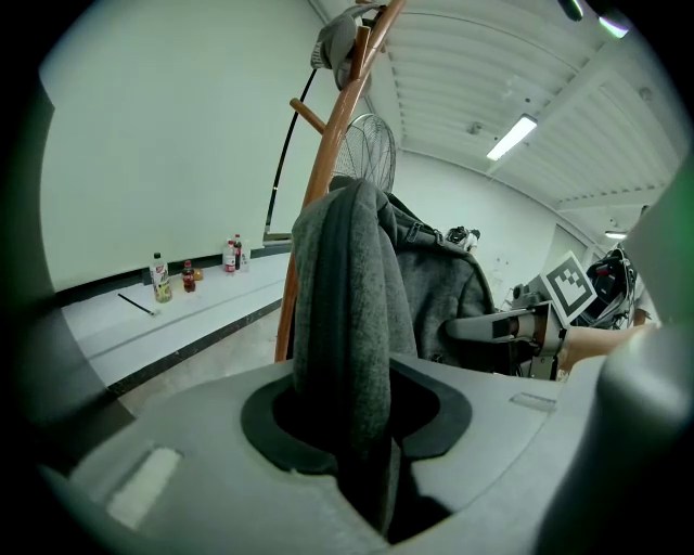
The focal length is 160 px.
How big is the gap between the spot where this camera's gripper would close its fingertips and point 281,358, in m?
0.34

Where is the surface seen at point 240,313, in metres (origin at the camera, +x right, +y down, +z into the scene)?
(-0.758, 0.271, 1.007)

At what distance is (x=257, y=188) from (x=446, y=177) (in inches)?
145.48

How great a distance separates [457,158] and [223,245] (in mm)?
4306

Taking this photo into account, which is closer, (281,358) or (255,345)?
(281,358)

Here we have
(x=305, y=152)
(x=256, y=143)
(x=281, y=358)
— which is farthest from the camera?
(x=305, y=152)

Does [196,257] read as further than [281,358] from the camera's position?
Yes

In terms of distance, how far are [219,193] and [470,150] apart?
12.830 ft

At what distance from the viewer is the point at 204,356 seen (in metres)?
0.73

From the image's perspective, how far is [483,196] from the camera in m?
2.76

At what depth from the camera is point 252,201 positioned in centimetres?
99.6

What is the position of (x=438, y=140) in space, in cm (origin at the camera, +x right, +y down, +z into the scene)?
(175.9, -264.9, 242.9)

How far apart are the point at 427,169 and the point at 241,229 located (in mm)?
3762

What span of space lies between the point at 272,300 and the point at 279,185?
94.3 centimetres

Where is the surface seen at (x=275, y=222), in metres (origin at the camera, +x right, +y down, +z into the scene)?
(-0.618, -0.446, 1.289)

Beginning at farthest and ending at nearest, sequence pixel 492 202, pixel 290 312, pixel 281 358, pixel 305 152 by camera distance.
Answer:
1. pixel 492 202
2. pixel 305 152
3. pixel 281 358
4. pixel 290 312

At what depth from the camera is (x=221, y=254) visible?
940 mm

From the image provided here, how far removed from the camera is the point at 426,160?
2981 mm

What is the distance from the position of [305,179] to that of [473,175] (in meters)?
3.64

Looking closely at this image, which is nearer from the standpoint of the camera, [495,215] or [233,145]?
[233,145]

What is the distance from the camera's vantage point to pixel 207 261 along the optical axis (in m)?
0.89

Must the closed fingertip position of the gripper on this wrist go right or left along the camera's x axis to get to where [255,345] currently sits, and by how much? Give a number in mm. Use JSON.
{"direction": "left", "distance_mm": 642}

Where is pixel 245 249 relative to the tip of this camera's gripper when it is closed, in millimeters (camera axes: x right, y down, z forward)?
(-722, -229, 909)

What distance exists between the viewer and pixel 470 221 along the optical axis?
117.09 inches

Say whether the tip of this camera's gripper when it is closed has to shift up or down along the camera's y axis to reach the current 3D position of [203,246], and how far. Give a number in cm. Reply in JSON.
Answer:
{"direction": "up", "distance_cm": 22.7}

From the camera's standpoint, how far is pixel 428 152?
286.4 centimetres

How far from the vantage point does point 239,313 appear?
3.259 ft
